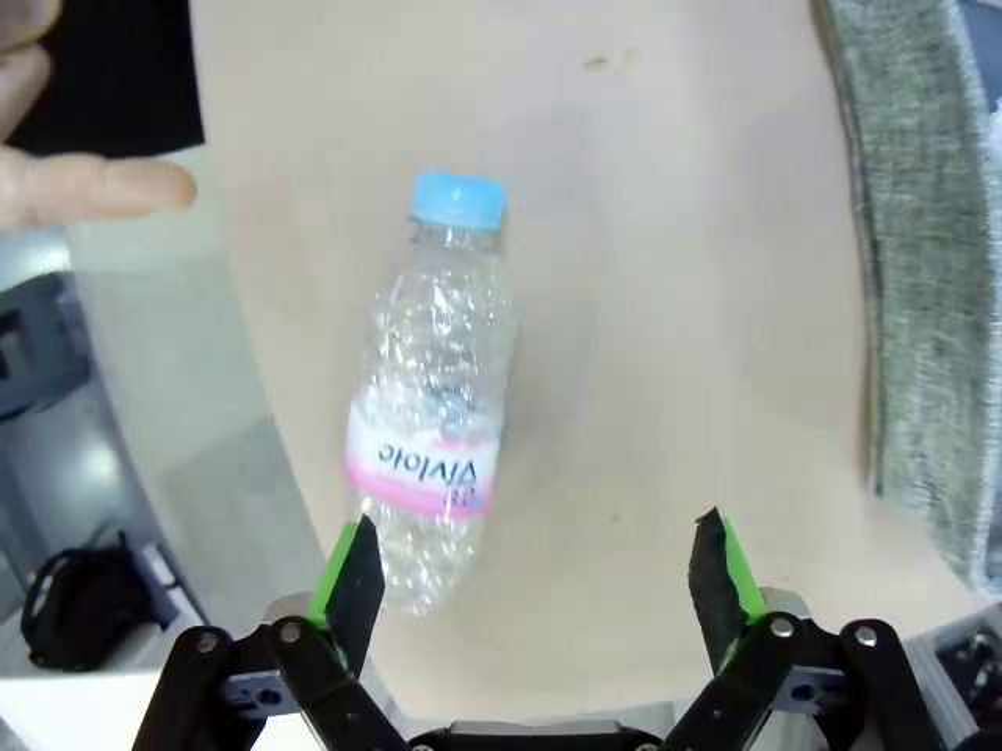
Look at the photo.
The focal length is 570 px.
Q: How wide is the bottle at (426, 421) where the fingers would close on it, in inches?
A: 2.0 in
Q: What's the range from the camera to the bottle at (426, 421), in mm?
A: 190 mm
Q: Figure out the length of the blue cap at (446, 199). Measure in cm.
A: 3.0 cm
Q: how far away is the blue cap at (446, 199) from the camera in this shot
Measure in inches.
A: 6.9 in
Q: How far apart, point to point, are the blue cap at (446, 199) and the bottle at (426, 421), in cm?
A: 7.4 cm
